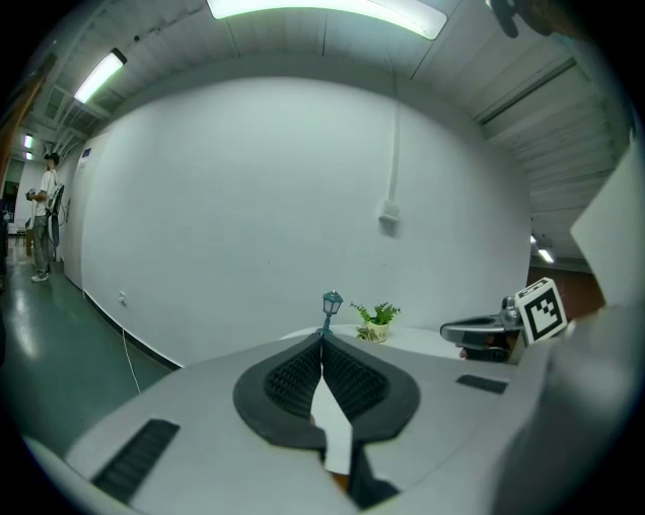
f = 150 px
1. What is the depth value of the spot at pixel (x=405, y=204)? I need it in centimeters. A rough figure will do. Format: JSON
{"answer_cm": 75}
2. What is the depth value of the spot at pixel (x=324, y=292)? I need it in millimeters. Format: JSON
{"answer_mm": 742}
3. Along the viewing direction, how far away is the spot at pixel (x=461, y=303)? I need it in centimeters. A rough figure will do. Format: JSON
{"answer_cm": 79}
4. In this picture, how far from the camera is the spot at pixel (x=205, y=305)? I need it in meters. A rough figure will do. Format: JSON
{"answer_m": 0.71}
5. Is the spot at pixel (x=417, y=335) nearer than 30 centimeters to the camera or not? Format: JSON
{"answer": false}
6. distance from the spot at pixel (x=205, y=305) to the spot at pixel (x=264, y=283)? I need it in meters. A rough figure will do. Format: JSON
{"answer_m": 0.39}
